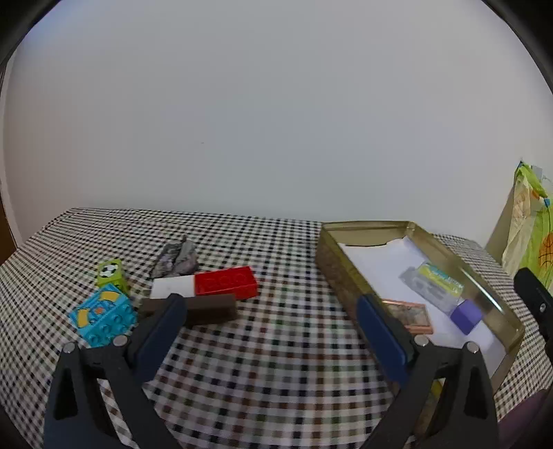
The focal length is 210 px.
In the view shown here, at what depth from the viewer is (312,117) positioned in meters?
0.33

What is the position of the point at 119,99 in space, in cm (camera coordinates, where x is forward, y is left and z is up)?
(30.6, 34.1, 30.3)

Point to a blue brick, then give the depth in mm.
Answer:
(102,318), 133 mm

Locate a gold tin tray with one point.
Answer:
(473, 281)

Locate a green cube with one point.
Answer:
(110, 273)

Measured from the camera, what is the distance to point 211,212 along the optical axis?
0.44 m

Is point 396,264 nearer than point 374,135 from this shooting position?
Yes

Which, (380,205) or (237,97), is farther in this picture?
(380,205)

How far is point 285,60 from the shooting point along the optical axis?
0.27 meters

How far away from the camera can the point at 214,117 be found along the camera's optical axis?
33.8 cm

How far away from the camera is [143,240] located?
1.052 ft

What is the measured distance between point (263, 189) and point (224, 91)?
206mm

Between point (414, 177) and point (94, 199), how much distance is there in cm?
80.0

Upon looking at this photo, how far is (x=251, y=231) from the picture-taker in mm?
371

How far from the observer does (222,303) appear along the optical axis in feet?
0.60

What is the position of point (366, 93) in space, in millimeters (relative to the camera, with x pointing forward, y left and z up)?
(289, -169, 255)

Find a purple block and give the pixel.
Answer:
(467,315)

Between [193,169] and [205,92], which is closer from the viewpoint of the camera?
[205,92]

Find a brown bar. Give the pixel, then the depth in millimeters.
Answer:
[204, 307], 176 millimeters

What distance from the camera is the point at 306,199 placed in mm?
409

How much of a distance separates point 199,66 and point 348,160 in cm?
33.6

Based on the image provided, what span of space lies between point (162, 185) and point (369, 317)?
1.499 feet

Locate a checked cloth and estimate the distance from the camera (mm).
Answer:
[277, 345], 179 mm
